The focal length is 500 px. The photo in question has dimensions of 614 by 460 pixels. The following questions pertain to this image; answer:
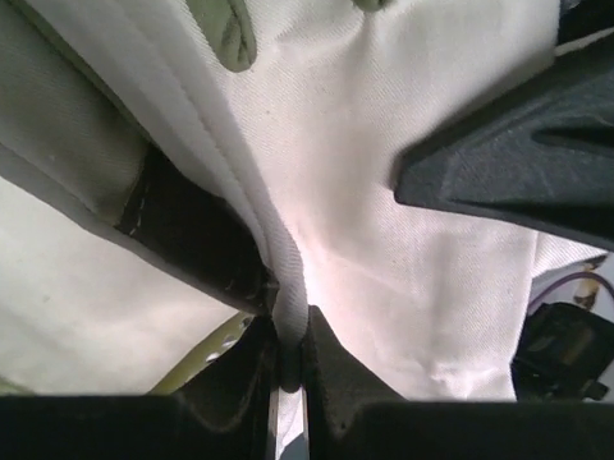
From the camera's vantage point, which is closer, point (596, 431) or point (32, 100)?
point (596, 431)

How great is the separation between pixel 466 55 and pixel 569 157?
35 millimetres

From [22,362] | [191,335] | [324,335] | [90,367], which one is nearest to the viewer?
[324,335]

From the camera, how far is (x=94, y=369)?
23.0 centimetres

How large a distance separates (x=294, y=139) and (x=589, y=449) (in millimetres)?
104

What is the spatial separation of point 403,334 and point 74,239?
0.441 ft

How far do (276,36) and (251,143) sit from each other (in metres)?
0.027

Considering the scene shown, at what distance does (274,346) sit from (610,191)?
0.090m

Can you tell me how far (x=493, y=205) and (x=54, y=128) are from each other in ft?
0.398

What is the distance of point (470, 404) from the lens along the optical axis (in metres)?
0.034

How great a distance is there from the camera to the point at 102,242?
200 millimetres

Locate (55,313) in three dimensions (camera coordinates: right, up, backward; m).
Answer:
(-0.105, -0.035, -0.205)

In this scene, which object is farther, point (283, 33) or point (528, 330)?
point (528, 330)

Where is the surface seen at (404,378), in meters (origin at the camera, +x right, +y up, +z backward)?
(0.041, -0.063, -0.209)

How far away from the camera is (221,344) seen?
0.270m

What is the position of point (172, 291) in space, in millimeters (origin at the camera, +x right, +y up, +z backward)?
(-63, -29, -233)

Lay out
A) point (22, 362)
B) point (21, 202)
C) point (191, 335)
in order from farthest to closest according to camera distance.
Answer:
point (191, 335)
point (22, 362)
point (21, 202)

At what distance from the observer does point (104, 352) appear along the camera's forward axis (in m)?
0.229

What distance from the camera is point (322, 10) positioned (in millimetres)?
107

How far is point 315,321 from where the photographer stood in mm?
125

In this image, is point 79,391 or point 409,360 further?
point 79,391

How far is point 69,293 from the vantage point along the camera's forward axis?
0.671 ft

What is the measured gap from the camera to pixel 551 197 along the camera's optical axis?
12.8 centimetres
